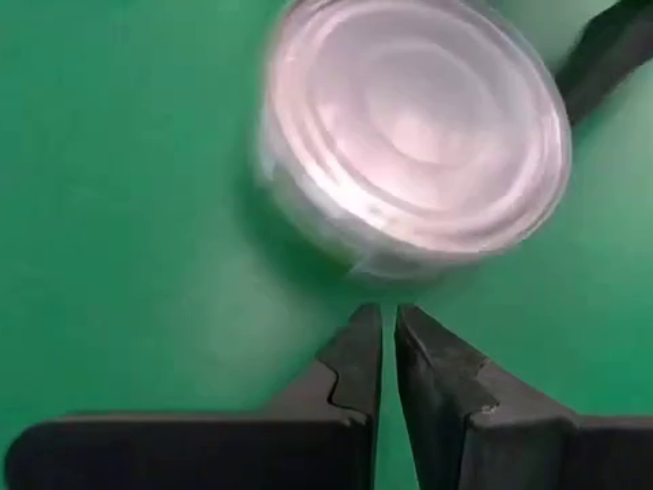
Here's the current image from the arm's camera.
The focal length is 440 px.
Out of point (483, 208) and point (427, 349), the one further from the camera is point (483, 208).
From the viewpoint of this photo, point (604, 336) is 13.5cm away.
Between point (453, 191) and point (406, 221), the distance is 1.5cm.
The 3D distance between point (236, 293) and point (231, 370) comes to 1.9cm.
